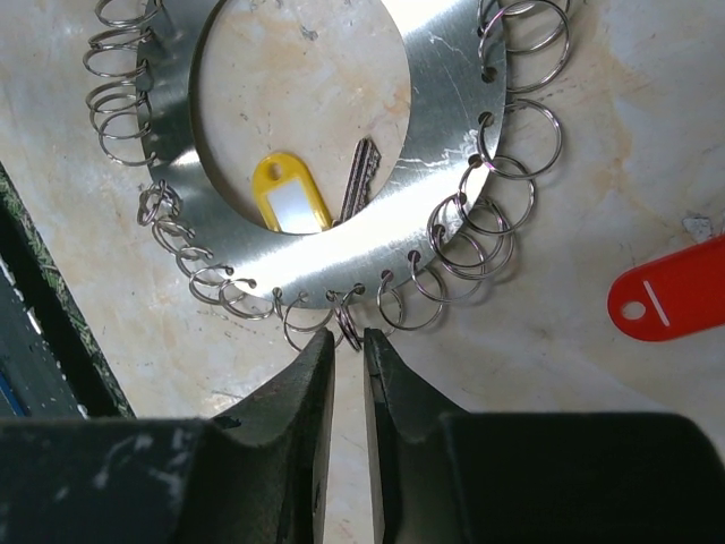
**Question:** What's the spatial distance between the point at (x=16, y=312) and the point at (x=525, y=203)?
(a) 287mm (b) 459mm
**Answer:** a

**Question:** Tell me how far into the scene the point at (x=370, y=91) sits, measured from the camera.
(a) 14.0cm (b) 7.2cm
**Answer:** a

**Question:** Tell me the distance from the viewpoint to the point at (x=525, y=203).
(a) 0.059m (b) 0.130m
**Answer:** b

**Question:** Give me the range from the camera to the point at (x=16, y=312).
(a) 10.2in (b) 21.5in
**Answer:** a

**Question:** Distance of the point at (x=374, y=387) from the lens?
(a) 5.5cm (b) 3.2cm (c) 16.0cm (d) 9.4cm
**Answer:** d

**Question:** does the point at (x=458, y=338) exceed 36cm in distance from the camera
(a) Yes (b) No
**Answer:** b

